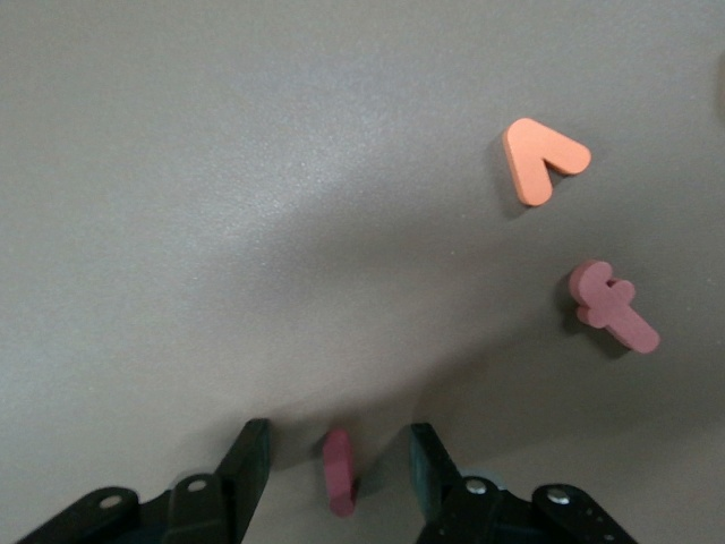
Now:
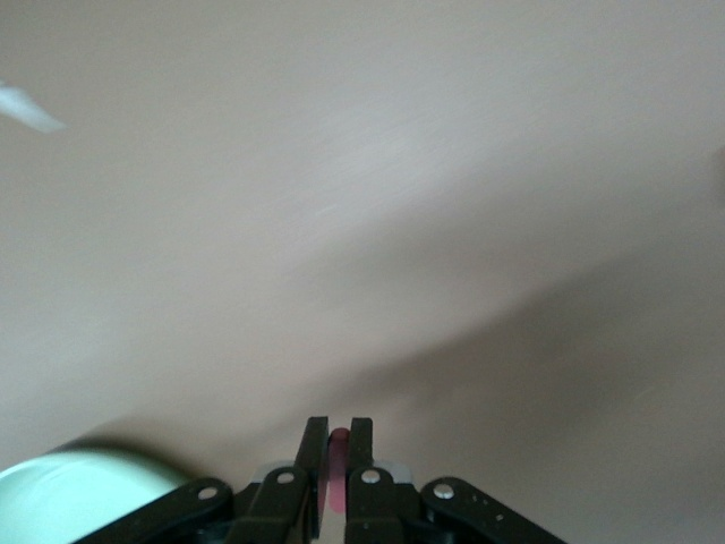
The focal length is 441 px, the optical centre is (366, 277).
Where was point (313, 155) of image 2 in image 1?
out of view
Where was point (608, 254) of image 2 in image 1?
[346, 308]
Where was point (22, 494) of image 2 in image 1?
out of view
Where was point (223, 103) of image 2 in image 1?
out of view
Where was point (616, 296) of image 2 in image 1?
[364, 365]
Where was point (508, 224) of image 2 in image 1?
[206, 272]
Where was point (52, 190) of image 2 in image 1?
out of view
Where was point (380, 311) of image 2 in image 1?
[51, 401]
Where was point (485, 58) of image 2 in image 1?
[143, 38]
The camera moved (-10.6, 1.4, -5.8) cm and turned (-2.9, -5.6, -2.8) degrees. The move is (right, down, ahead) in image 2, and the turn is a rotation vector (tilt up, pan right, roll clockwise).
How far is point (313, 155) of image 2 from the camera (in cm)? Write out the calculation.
Same point in image 1: out of view, so can't triangulate
Depth ≈ 21.6 cm
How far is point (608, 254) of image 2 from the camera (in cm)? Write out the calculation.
Same point in image 1: (346, 308)
Lens distortion: small
With the camera's turn undone = (346, 308) rotated by (2.9, 5.6, 2.8) degrees = (388, 286)
Shift in x = 388 - 608 = -220 px
Pixels from centre = 388 - 366 = 22 px
Depth = (focal length * move right - pixels from centre * move ahead) / shift = (441 * (-10.6) - 22 * (-5.8)) / (-220) = (-4674.6 - (-127.6)) / (-220) = -4547 / (-220) = 20.7 cm
